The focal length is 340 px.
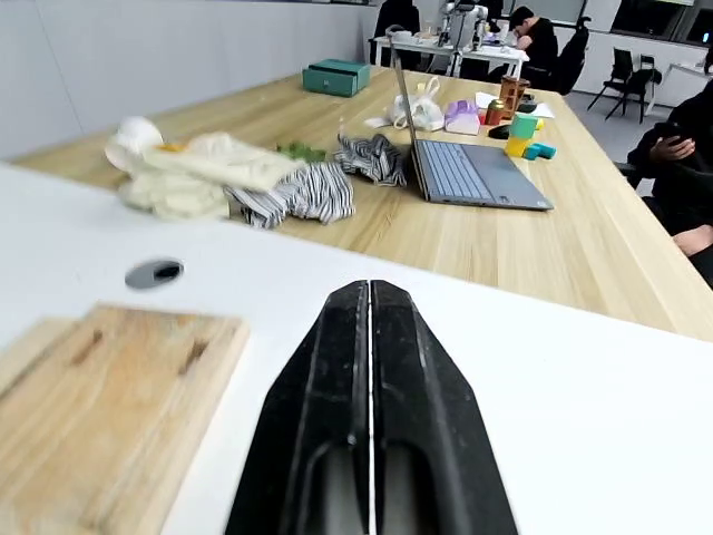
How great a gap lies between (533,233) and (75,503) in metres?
0.619

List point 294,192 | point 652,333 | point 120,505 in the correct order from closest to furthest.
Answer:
point 120,505 → point 652,333 → point 294,192

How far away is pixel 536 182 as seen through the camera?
727 mm

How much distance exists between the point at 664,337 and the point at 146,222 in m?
0.671

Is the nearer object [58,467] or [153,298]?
[58,467]

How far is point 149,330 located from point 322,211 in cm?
30.6

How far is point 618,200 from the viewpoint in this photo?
70.2 cm

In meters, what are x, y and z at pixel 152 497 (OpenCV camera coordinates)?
(-0.129, 0.133, 0.204)

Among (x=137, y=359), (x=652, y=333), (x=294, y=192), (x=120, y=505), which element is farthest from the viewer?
(x=294, y=192)

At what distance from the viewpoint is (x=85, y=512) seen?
0.195m

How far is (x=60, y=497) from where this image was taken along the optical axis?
20.0 centimetres

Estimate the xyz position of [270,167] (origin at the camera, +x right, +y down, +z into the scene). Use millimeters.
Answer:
(-147, -171, 528)

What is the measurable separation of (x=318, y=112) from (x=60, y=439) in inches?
38.06

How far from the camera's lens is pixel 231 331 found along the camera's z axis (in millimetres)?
318

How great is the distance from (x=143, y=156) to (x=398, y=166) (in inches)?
16.91

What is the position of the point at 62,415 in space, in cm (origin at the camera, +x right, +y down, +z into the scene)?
(-21.2, 9.7, 23.7)

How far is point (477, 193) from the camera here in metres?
0.632

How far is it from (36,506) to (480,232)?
56.5 cm

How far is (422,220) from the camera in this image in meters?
0.565

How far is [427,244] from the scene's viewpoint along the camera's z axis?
512 millimetres

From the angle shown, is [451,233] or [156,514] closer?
[156,514]

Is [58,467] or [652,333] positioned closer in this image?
[58,467]

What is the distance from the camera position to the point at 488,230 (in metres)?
0.562
